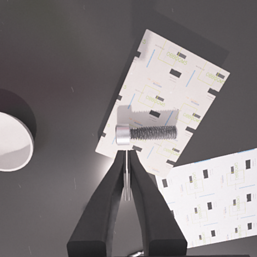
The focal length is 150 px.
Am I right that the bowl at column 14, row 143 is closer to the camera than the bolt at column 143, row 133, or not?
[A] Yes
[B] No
B
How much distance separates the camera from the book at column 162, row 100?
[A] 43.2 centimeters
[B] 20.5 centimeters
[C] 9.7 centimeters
B
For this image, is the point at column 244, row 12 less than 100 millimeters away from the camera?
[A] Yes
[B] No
B
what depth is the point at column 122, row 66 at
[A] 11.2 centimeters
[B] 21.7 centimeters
B
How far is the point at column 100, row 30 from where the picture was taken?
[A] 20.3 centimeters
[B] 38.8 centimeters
A
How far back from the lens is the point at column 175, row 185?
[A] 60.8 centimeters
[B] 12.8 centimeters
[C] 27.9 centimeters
C
